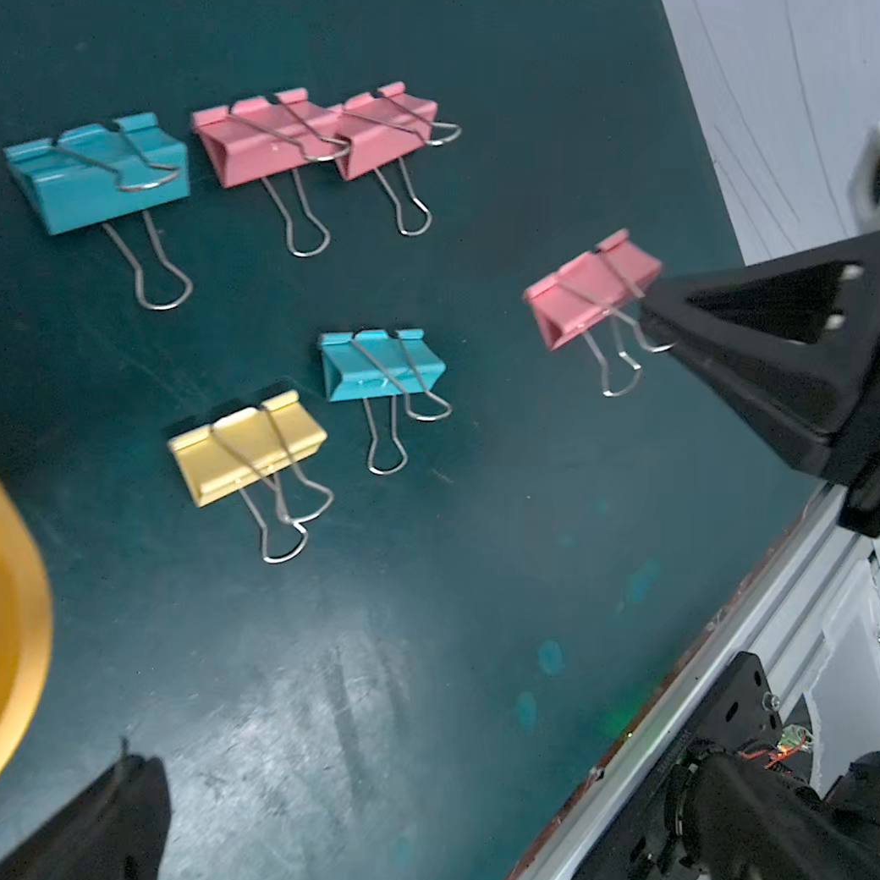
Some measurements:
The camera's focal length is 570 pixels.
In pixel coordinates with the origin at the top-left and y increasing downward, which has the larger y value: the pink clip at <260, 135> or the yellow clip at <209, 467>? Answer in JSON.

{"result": "the yellow clip"}

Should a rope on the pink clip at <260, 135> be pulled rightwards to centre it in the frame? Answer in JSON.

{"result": "yes"}

